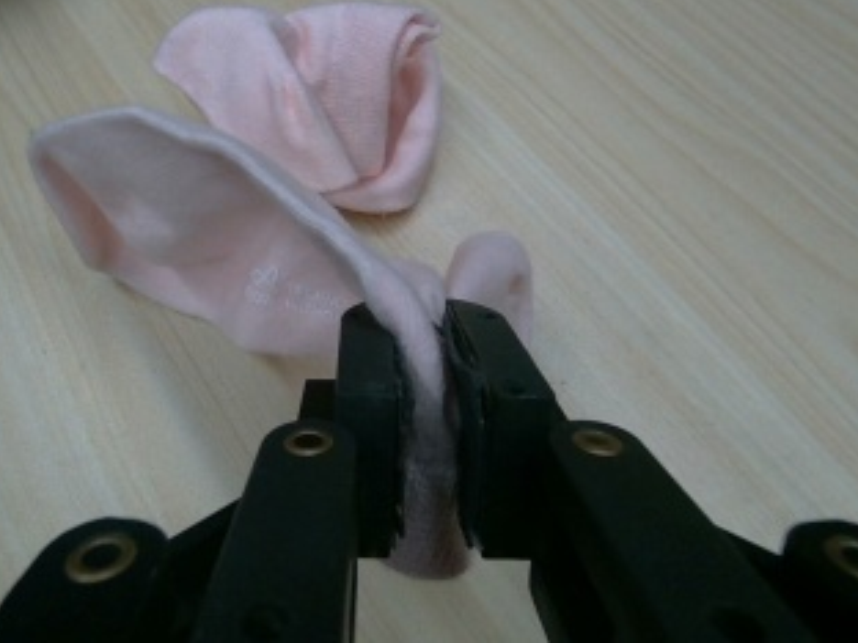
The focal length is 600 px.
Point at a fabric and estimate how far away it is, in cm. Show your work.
Location: (314, 81)
Edge pixels: (199, 107), (438, 107)
Span in the image = 438 − 199 = 239 px
Physical span ≈ 7.1 cm
Depth = focal length × physical span / span in the image = 600 × 7.1 / 239 = 17.8 cm
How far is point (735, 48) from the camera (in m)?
0.217
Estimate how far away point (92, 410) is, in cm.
17.1
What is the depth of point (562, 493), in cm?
6.8
